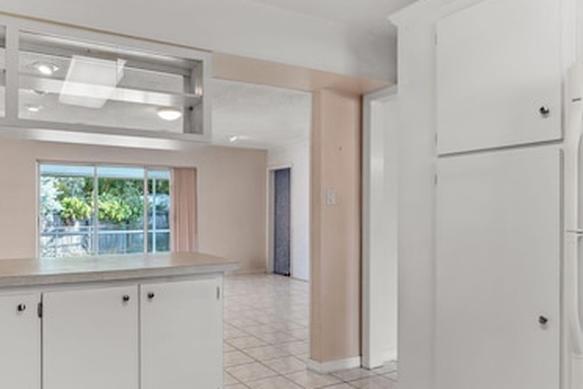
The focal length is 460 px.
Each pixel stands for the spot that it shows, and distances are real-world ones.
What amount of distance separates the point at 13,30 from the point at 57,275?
1.26m

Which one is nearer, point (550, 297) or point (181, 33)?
point (550, 297)

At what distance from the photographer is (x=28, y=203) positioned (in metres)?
6.61

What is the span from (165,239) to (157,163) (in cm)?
137

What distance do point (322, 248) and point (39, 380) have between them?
2230 millimetres

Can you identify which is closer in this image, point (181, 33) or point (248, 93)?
point (181, 33)

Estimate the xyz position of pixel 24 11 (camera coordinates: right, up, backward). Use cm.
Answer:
(-135, 93, -218)

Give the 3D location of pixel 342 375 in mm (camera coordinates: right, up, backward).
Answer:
(373, -1389, -3570)

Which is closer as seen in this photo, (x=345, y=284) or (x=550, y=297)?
(x=550, y=297)

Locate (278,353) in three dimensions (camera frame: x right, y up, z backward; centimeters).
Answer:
(-13, -140, -402)

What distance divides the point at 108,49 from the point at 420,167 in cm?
181

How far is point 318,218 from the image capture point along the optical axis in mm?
3666

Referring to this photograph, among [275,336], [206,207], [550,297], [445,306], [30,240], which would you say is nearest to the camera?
[550,297]

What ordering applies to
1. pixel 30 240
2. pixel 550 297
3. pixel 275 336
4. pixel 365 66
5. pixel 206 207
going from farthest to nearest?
1. pixel 206 207
2. pixel 30 240
3. pixel 275 336
4. pixel 365 66
5. pixel 550 297

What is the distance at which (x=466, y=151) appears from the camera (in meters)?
2.28

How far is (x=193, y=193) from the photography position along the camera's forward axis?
8.32 m

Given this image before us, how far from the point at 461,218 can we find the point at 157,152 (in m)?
6.34

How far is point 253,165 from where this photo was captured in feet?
29.9

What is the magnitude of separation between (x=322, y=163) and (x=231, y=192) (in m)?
5.26

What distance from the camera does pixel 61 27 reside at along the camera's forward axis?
7.50ft

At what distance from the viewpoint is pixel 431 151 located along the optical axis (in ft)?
8.07

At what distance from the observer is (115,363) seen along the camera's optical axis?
7.02ft

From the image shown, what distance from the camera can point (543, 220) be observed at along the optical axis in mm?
1985
